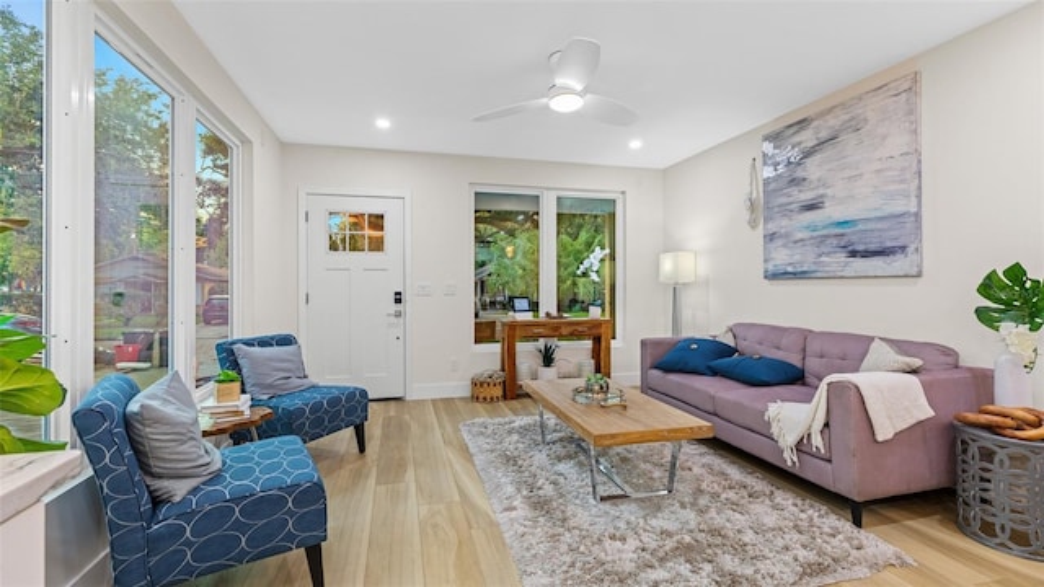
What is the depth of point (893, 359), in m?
2.68
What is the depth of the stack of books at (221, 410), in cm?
239.1
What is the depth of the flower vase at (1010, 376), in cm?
220.7
